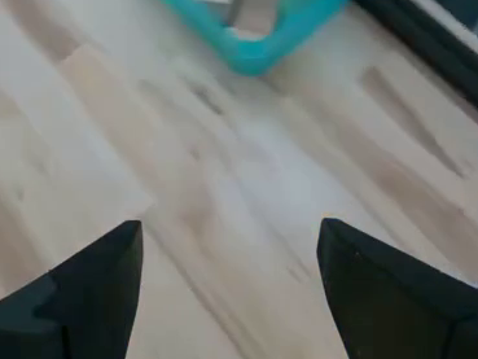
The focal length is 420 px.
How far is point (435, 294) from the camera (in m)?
0.065
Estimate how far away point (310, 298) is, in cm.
28.7
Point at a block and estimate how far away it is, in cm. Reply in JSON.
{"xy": [257, 16], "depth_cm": 32.9}
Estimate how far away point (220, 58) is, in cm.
34.2
